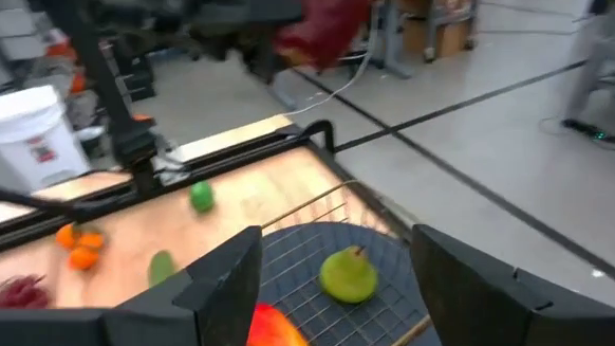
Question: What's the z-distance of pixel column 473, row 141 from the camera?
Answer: 225.9 centimetres, roughly.

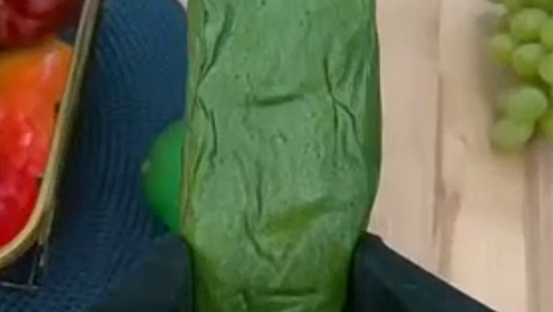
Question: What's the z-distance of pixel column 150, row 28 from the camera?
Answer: 35.2 centimetres, roughly.

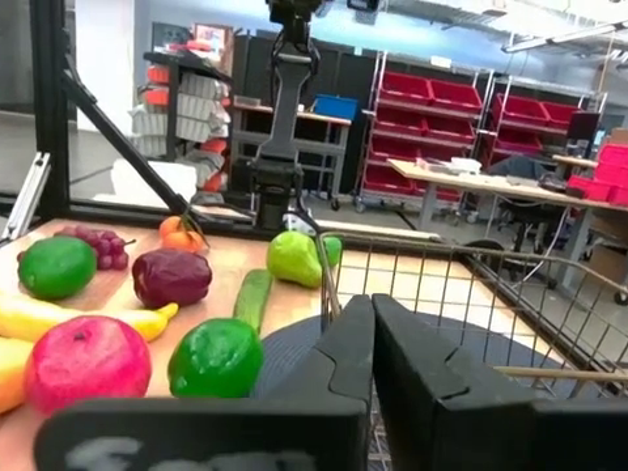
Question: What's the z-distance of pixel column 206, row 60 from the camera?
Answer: 265.0 centimetres, roughly.

